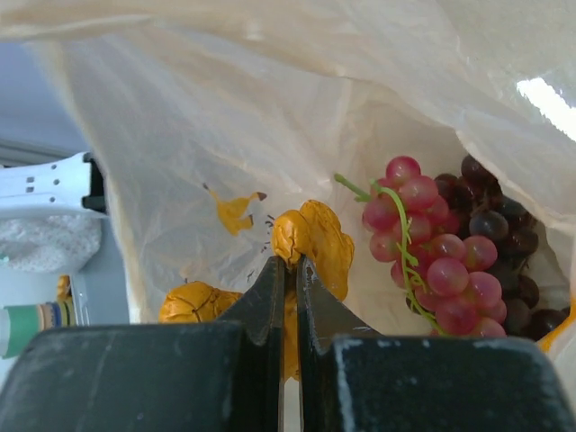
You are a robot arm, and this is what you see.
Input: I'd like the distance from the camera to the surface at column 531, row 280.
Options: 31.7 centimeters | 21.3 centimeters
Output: 21.3 centimeters
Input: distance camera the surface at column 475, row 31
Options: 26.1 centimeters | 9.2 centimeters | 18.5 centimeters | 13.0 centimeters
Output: 26.1 centimeters
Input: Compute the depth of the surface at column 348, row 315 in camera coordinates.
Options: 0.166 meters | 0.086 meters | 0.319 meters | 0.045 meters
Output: 0.086 meters
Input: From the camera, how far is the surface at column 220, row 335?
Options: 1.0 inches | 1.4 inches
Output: 1.4 inches
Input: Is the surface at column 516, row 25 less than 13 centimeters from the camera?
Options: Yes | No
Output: No
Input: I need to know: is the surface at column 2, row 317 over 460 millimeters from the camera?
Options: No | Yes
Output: Yes
